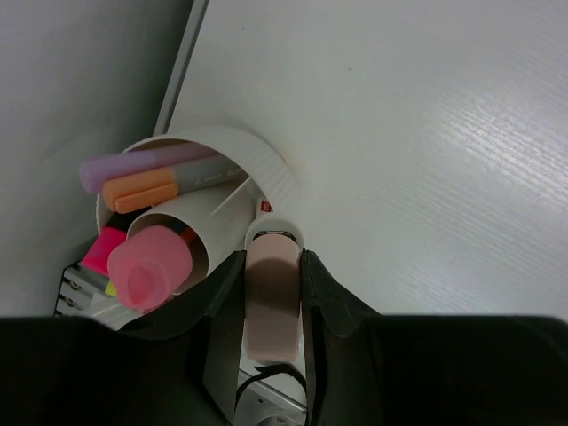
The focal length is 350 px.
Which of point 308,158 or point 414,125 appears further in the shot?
point 308,158

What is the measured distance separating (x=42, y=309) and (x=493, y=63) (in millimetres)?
563

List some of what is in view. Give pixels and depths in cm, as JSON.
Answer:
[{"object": "round white tub", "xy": [232, 143], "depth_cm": 24.7}, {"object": "pale pink eraser", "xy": [272, 303], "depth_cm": 13.4}, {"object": "lilac-capped marker", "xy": [134, 169], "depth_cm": 23.2}, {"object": "orange-capped marker", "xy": [143, 190], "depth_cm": 22.9}]

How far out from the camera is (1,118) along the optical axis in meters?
0.272

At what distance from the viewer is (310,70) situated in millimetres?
281

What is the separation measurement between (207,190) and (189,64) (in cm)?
12.4

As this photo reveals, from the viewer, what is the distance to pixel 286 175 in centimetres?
29.3

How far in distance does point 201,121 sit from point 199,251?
138 mm

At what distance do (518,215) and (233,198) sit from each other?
0.757 feet

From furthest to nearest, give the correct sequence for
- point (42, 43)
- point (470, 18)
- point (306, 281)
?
point (42, 43) > point (470, 18) > point (306, 281)

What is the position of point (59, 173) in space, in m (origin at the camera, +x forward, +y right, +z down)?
(0.360, -0.238, -0.042)

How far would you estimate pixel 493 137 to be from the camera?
0.267 meters

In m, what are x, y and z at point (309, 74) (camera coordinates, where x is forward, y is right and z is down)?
(0.282, 0.018, -0.113)

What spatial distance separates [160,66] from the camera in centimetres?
40.6

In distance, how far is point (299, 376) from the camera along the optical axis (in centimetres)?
39.3

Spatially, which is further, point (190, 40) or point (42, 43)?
point (190, 40)

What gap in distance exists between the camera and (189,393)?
6.3cm

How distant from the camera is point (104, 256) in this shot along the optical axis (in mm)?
243
